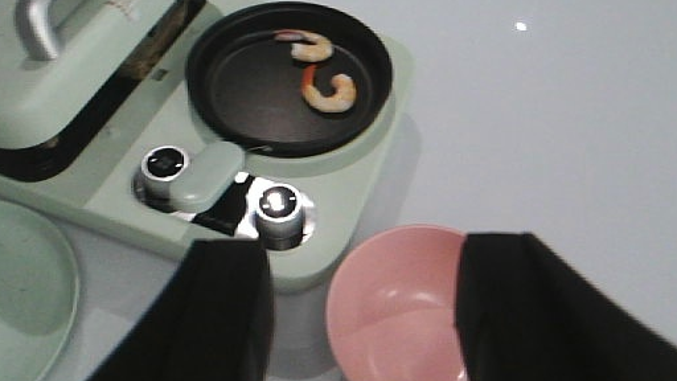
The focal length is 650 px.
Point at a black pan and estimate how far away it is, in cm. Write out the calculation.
Location: (242, 74)
Edges: (187, 80), (392, 80)
Size in pixels = 392 − 187 = 205 px
Actual size ≈ 16.1 cm
Distance = focal length × actual size ÷ size in pixels = 650 × 16.1 ÷ 205 = 51.0 cm
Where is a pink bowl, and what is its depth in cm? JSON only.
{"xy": [393, 287], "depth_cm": 44.4}
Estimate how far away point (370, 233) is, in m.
0.511
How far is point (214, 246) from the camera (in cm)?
10.5
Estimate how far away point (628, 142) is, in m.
0.595
